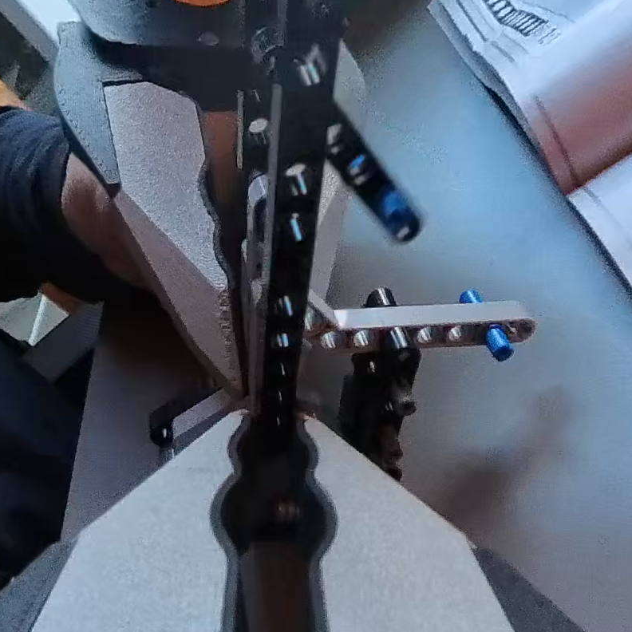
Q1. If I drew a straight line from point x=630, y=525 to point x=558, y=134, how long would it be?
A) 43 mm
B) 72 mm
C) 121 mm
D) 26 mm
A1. C

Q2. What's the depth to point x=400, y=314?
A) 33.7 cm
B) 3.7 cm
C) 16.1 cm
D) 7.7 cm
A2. C

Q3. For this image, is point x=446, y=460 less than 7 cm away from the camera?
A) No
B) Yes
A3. A

